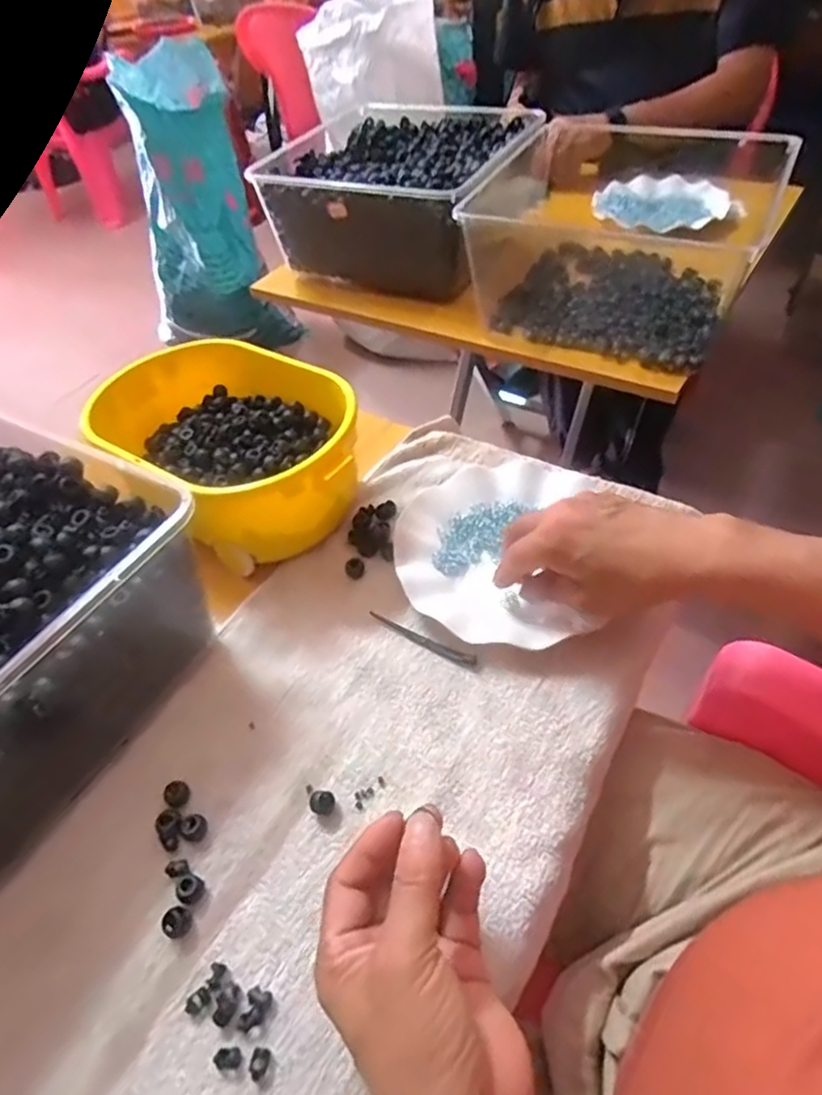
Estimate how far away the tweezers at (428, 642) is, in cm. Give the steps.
Edge pixels: (371, 616), (477, 662)
Physical size across the view ≈ 8.5 cm
Apparent size = sqrt((477 - 371)^2 + (662 - 616)^2) = 116 px
Focal length ≈ 650 px
Distance = focal length * physical size / apparent size = 650 * 8.5 / 116 = 47.6 cm
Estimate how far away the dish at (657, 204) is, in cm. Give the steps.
Edge pixels: (591, 209), (739, 209)
Physical size across the view ≈ 21.3 cm
Apparent size = 739 - 591 = 148 px
Distance = focal length * physical size / apparent size = 650 * 21.3 / 148 = 93.5 cm
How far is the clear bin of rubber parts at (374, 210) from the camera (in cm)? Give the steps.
Edge pixels: (246, 176), (541, 121)
Physical size across the view ≈ 40.8 cm
Apparent size = sqrt((541 - 246)^2 + (176 - 121)^2) = 300 px
Distance = focal length * physical size / apparent size = 650 * 40.8 / 300 = 88.4 cm
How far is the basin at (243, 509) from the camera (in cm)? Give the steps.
Edge pixels: (135, 361), (328, 536)
Physical size across the view ≈ 22.5 cm
Apparent size = sqrt((328 - 135)^2 + (536 - 361)^2) = 261 px
Distance = focal length * physical size / apparent size = 650 * 22.5 / 261 = 56.0 cm
